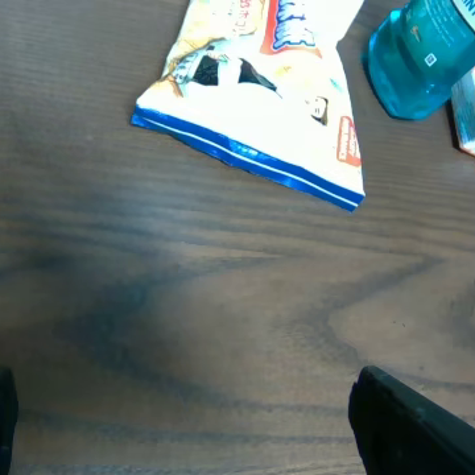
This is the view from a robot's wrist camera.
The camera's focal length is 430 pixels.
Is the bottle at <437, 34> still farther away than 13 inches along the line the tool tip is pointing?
No
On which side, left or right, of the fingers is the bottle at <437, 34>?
Right
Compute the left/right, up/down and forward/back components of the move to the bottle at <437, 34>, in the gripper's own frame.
Right: 6.1 inches; up: 2.7 inches; forward: 8.5 inches
